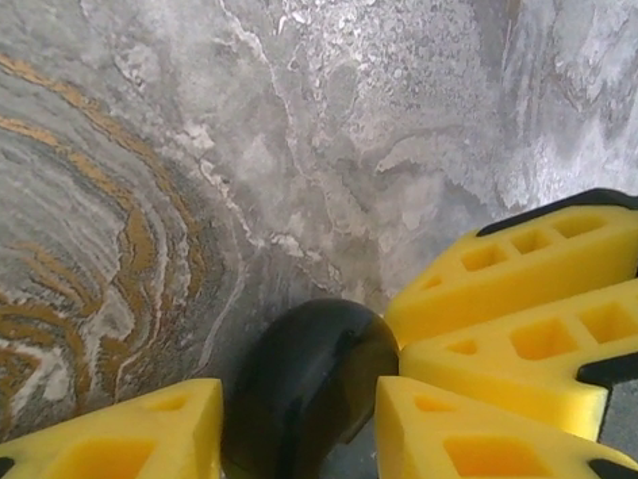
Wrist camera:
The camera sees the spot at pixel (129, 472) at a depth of 2.8in.
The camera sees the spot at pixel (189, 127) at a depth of 3.3in.
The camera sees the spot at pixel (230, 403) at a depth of 3.8in.
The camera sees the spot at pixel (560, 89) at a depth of 9.3in.
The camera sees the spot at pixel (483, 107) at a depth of 6.9in.
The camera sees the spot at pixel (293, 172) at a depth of 4.2in.
